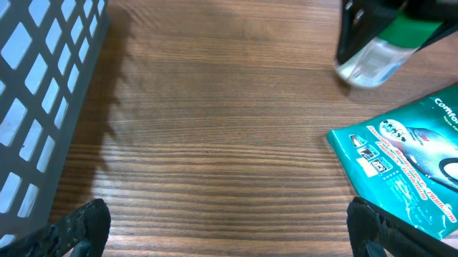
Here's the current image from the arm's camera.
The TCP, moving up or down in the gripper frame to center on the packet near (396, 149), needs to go 6.0 cm down.
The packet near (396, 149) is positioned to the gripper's right.
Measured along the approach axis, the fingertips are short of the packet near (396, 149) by 14.8 cm.
